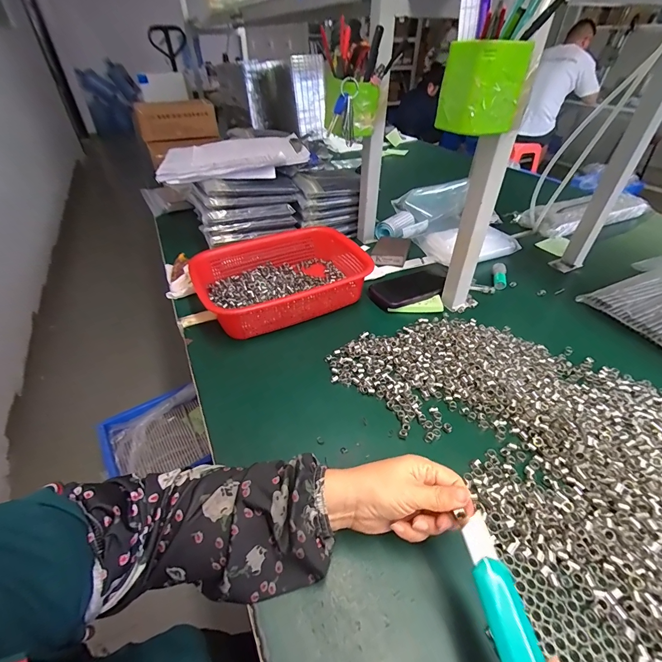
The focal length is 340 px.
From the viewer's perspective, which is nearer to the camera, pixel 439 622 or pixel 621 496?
pixel 439 622

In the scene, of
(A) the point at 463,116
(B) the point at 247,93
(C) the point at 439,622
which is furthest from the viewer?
(B) the point at 247,93

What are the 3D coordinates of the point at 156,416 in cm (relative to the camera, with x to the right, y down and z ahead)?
(-56.7, 27.8, 110.6)

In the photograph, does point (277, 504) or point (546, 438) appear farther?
point (546, 438)

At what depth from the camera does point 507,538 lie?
31.9 centimetres

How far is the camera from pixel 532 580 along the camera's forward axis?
0.295 m

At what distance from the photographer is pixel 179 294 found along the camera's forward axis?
0.643 meters

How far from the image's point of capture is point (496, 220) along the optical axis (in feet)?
2.944

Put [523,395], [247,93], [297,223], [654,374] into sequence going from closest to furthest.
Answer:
[523,395], [654,374], [297,223], [247,93]

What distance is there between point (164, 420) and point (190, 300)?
641 mm

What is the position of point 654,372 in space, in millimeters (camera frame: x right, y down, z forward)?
(474, 61, 498)

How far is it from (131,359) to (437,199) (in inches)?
71.75

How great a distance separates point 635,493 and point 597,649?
5.85 inches

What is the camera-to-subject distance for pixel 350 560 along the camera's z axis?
1.016ft

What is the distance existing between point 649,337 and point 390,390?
0.452 meters

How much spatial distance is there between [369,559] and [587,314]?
57.3cm

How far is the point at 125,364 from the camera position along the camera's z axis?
188.1cm

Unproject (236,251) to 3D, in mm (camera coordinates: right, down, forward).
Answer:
(-178, -151, 640)

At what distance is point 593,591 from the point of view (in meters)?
0.289

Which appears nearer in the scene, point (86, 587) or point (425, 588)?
point (86, 587)

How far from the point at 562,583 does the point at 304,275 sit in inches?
21.31

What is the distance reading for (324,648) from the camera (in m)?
0.266

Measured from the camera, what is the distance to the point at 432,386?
459 mm
